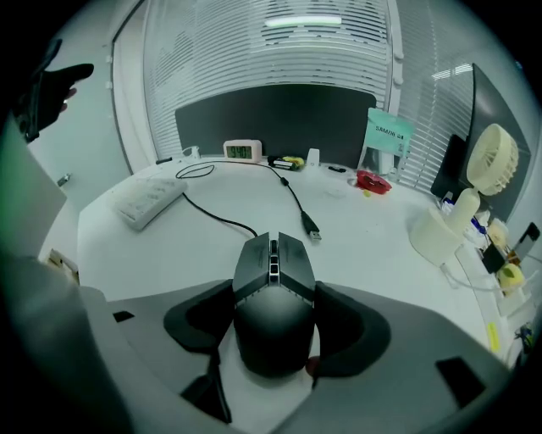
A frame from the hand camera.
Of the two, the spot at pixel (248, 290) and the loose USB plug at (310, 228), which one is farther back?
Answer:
The loose USB plug at (310, 228)
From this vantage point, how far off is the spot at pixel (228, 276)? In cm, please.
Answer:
Approx. 12.4 centimetres
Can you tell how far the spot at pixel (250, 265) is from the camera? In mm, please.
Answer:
Approx. 101 millimetres
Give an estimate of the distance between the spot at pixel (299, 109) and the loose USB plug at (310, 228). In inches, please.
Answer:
Approx. 14.6 inches
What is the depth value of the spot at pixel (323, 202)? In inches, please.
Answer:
Approx. 9.2 inches
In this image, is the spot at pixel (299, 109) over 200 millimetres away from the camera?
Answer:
Yep
